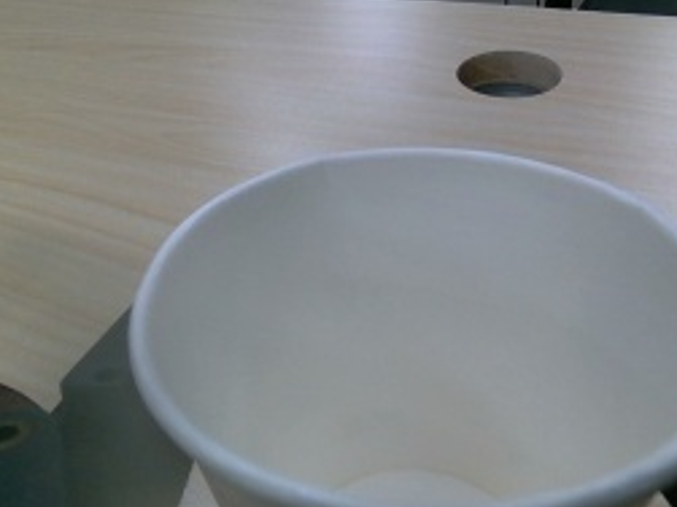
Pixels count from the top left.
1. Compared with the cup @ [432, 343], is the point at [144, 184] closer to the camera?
No
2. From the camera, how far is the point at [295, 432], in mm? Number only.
110
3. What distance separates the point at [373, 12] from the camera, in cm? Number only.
35.5
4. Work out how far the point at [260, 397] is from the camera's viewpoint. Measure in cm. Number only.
9.7
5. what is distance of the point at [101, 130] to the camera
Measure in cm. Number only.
28.2
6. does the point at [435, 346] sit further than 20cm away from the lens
No
